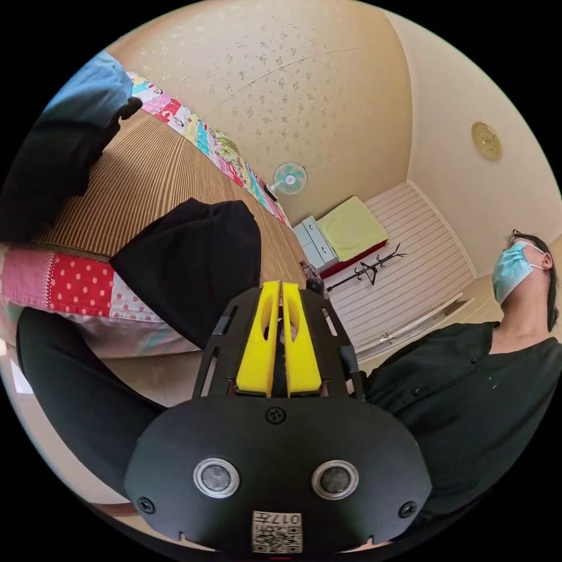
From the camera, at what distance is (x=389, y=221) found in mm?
2543

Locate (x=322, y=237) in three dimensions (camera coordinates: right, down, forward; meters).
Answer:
(0.624, -0.783, 2.568)

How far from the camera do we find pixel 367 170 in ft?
6.80

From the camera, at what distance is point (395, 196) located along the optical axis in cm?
252.5

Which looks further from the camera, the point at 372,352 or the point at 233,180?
the point at 372,352

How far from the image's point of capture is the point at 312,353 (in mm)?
73

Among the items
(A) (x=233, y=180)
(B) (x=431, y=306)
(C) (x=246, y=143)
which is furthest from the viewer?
(B) (x=431, y=306)

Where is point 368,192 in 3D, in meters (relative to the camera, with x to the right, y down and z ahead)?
(1.586, -1.747, 2.583)

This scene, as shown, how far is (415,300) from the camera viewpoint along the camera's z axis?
220.1 cm

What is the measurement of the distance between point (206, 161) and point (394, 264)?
2900 millimetres

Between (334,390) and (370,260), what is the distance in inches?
115.79

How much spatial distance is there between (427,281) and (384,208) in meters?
1.55

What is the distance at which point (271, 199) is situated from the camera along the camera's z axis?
1.72 m

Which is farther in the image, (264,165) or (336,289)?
(336,289)

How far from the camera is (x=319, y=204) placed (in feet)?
8.30

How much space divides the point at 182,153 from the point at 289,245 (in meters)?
0.99

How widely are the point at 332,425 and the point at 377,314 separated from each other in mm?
2906

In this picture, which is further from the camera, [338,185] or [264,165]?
[338,185]

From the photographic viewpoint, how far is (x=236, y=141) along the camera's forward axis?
1.24m

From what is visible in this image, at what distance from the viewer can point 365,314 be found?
2.57 metres

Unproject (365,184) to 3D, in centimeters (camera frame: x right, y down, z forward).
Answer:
(142.4, -176.9, 236.6)

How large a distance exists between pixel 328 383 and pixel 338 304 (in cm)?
290.2

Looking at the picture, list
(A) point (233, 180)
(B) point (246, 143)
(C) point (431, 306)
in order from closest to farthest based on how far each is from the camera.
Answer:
(A) point (233, 180), (B) point (246, 143), (C) point (431, 306)
